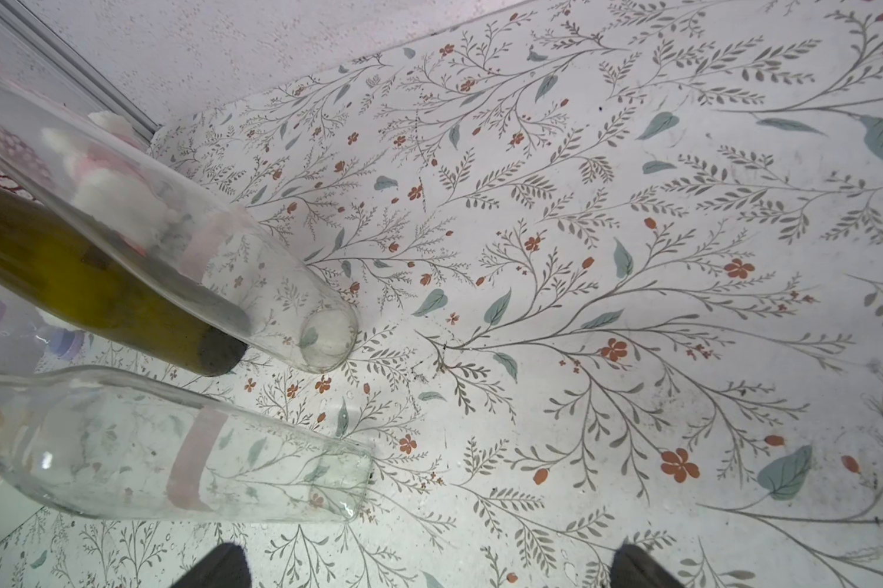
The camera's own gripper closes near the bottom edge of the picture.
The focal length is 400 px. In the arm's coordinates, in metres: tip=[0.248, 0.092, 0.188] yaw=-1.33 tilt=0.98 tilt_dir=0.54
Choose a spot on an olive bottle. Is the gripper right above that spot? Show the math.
Olive bottle: at (52, 262)
Going straight down, the gripper lands at: (552, 559)
Offset right in the image ≈ -0.307 m
Offset up in the image ≈ 0.179 m
Image right, in the arm's axes = (cos(yaw), sin(yaw)) = (cos(-1.33), sin(-1.33)) = (0.238, -0.971)
Image up, in the arm's axes = (-sin(yaw), cos(yaw)) = (0.971, 0.238)
Move = offset right · image right + offset up · image up = -0.307 · (0.238, -0.971) + 0.179 · (0.971, 0.238) = (0.101, 0.341) m
New position = tip + move = (0.248, 0.092) + (0.101, 0.341) = (0.349, 0.433) m
Length of the move = √(0.101² + 0.341²) = 0.356 m
Lined up (within 0.02 m)? 0.356 ≥ 0.02, so no
